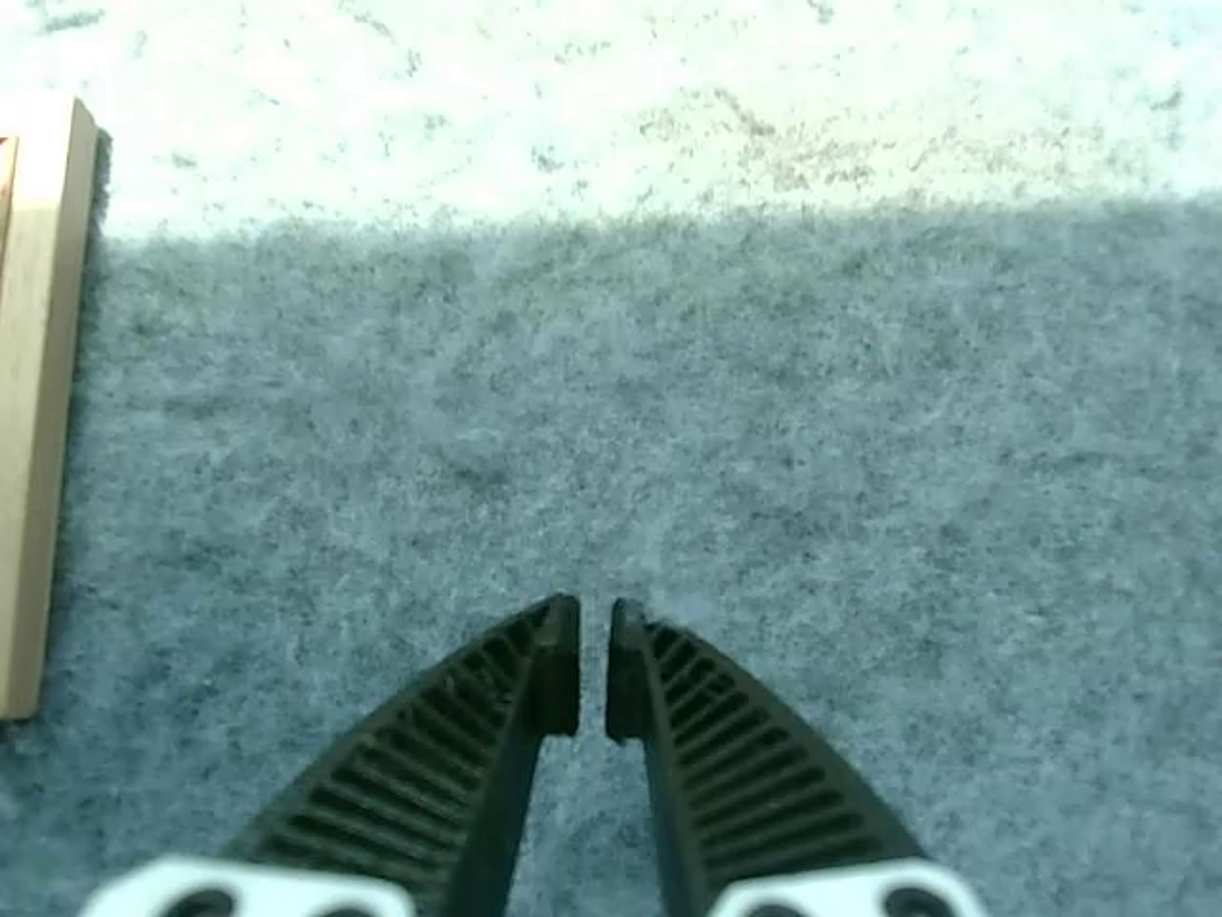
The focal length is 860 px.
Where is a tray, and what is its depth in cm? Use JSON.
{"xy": [42, 383], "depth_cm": 15.3}
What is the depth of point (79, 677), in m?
0.147
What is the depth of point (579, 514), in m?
0.155
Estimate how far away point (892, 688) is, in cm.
14.7
